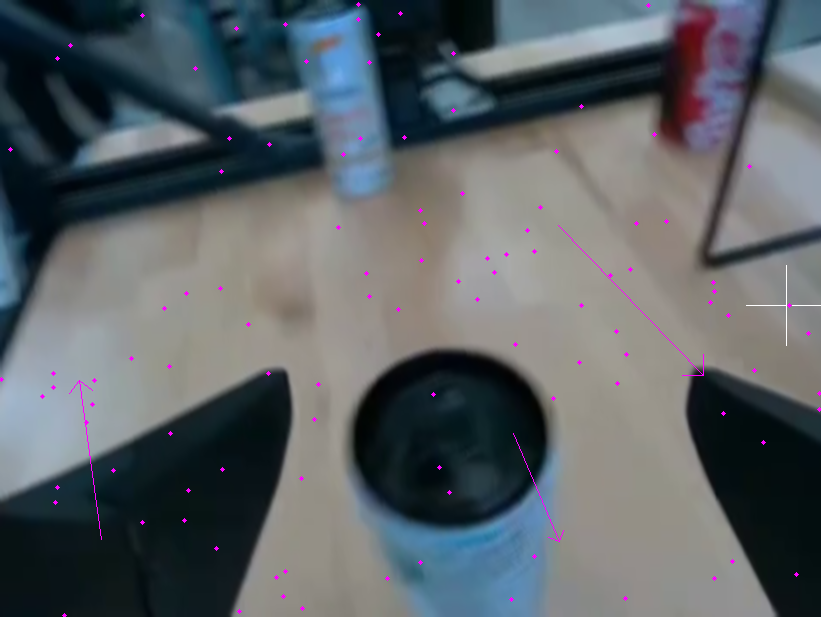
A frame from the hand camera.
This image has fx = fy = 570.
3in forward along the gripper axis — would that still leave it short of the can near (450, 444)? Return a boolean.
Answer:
false
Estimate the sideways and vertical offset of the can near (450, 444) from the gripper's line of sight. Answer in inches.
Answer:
0.3in left / 1.3in down
